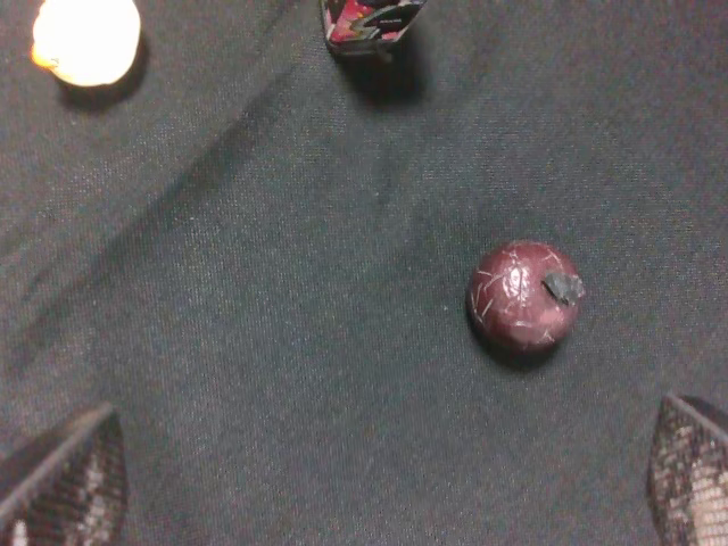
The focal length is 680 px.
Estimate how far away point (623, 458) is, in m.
0.420
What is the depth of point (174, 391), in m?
0.356
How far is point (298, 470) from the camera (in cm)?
37.1
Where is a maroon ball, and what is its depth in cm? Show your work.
Pixel: (527, 289)
Opposite edges: (472, 278), (576, 313)
Apparent size = √((576 - 472)² + (313 - 278)²) = 110 px
True size ≈ 5.7 cm
Distance from the camera = focal length × true size / apparent size = 680 × 5.7 / 110 = 35.2 cm
